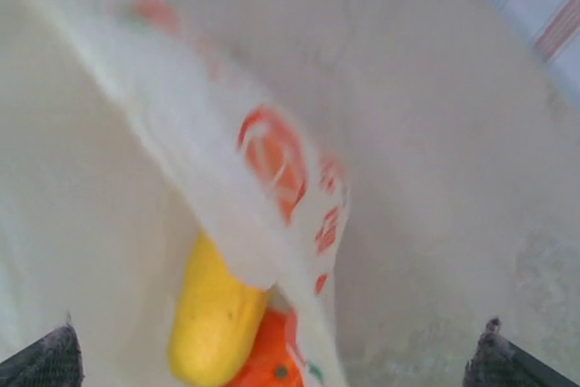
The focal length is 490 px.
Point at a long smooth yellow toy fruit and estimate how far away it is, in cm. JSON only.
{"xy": [218, 312], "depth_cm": 26.9}
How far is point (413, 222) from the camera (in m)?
0.45
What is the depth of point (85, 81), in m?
0.47
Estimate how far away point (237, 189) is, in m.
0.17
